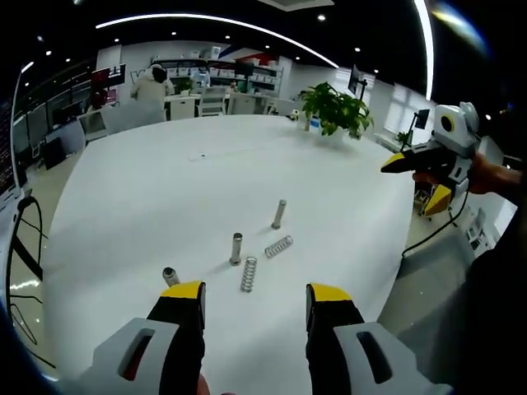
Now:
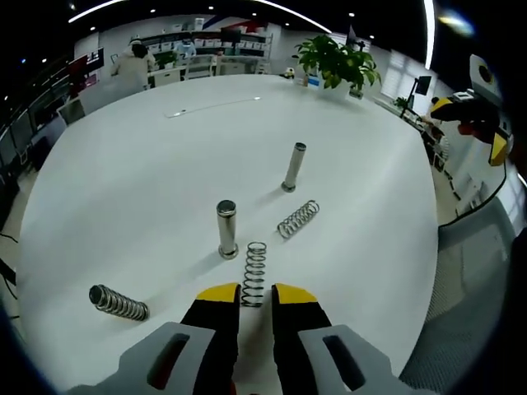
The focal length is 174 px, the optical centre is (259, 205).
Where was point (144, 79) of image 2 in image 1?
[161, 105]
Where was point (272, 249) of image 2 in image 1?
[260, 263]
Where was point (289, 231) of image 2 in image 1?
[271, 253]
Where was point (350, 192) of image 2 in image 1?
[320, 230]
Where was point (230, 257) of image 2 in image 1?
[235, 264]
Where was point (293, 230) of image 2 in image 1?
[274, 253]
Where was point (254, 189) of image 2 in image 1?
[253, 226]
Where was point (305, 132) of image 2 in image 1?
[296, 182]
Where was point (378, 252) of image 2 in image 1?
[334, 271]
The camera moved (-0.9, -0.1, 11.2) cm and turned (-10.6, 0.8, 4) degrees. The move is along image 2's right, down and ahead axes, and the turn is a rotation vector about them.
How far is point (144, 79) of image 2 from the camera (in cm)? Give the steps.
Match in image 1: (161, 105)
Lens distortion: too large to triangulate
Depth ~ 146.8 cm
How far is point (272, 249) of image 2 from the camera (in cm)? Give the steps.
Match in image 1: (260, 263)
Lens distortion: small
With the camera's turn undone = (260, 263) rotated by (10.6, -0.8, -4) degrees = (260, 229)
Parallax in y = 229 - 249 = -20 px
Pixels from centre = 229 - 205 = 24 px
Depth = (focal length * move down - pixels from centre * move ahead) / parallax = (174 * (-0.1) - 24 * 11.2) / (-20) = (-17.4 - 268.8) / (-20) = -286.2 / (-20) = 14.3 cm
